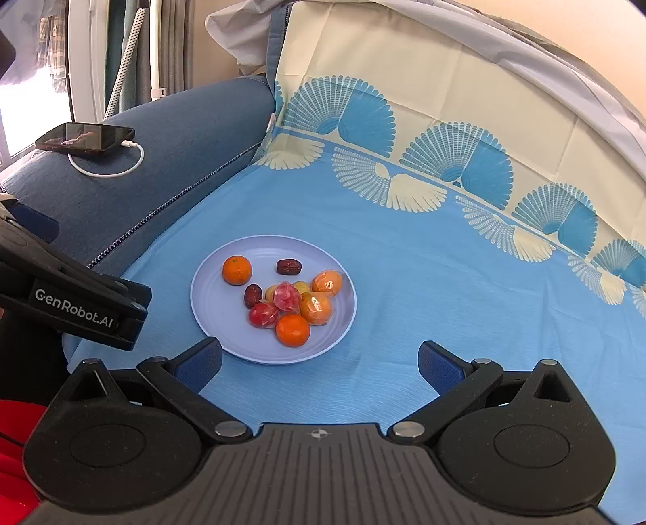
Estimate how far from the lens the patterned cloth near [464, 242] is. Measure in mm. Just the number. 541
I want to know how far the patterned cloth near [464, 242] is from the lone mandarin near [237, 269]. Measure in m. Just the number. 0.424
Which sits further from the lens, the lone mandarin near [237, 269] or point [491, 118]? point [491, 118]
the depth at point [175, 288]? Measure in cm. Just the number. 36.0
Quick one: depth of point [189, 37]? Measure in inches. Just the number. 30.2
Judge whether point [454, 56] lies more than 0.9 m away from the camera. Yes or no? no
